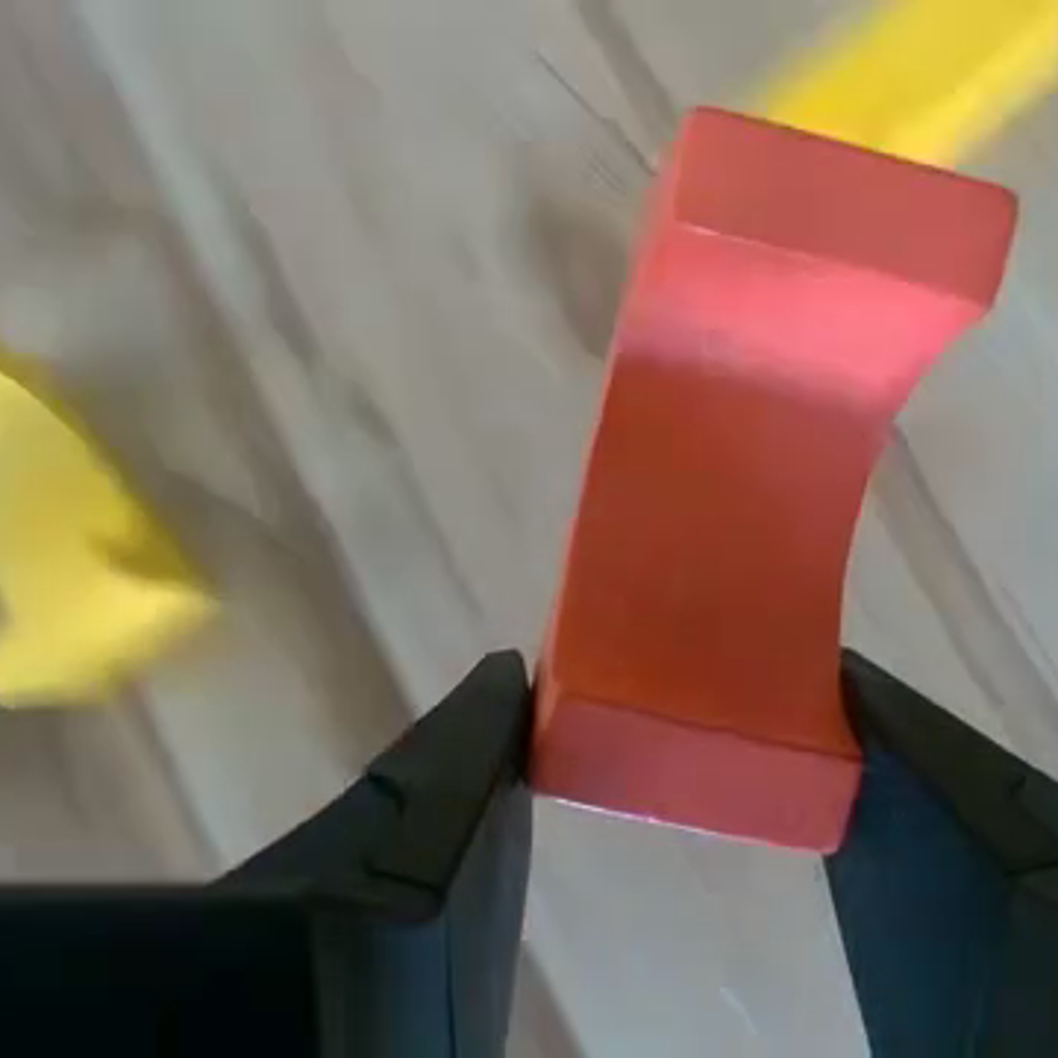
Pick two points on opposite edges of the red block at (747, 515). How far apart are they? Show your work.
Real size ≈ 6.2 cm
Opposite edges: (662, 820), (852, 147)
Size in the image = √((852 - 662)² + (820 - 147)²) = 699 px
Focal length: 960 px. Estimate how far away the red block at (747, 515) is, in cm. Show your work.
Distance from the camera = focal length × real size / size in the image = 960 × 6.2 / 699 = 8.5 cm
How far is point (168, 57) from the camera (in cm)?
19.6
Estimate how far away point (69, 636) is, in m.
0.15
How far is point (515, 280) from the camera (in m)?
0.18
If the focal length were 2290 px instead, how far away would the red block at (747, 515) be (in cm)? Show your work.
Distance from the camera = focal length × real size / size in the image = 2290 × 6.2 / 699 = 20.3 cm
